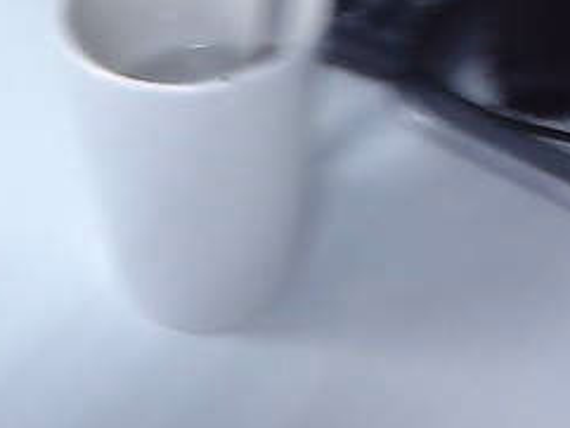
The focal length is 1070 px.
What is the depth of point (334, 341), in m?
0.37
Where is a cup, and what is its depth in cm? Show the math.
Pixel: (192, 109)
Opposite edges: (78, 110), (306, 141)
Span in pixels = sqrt((306 - 78)^2 + (141 - 110)^2) = 230 px
Actual span ≈ 7.0 cm
Depth = focal length * actual span / span in pixels = 1070 * 7.0 / 230 = 32.6 cm
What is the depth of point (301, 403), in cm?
35.7
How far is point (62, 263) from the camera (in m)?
0.41
